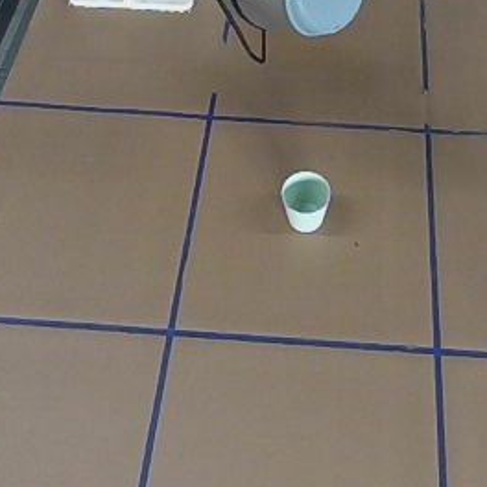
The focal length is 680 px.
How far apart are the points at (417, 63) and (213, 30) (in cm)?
41.6
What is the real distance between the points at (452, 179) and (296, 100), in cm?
32.2
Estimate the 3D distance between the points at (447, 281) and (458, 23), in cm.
57.6
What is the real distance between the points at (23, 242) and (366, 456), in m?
0.630
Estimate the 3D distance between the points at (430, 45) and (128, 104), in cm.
60.1
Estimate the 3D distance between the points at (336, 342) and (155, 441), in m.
0.288
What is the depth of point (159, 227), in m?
1.125
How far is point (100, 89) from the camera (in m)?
1.299
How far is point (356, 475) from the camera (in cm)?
91.2
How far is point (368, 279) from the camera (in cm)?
107.2
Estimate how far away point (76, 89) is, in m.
1.296
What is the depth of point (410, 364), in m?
0.997
